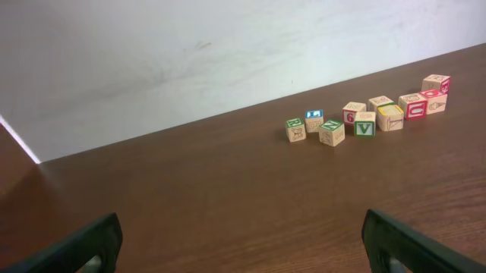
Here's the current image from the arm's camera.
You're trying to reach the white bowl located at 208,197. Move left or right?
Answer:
I can't see the white bowl here.
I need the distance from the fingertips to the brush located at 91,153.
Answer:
I don't see any brush in this image.
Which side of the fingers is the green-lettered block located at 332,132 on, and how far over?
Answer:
Right 5.5 inches
